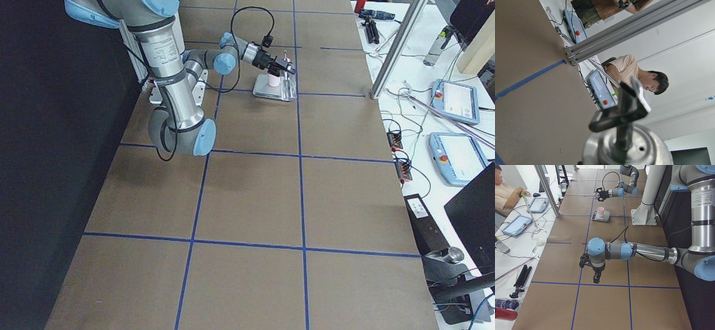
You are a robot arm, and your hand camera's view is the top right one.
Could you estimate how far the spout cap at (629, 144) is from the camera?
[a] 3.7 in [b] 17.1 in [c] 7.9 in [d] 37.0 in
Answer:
[c] 7.9 in
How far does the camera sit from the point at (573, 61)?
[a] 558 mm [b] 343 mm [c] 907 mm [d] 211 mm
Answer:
[a] 558 mm
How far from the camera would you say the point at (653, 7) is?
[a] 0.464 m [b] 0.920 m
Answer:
[a] 0.464 m
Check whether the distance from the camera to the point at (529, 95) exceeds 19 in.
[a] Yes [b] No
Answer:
[b] No
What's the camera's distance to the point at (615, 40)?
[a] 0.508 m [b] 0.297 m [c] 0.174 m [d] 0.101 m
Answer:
[a] 0.508 m
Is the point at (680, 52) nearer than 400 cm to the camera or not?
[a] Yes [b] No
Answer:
[a] Yes
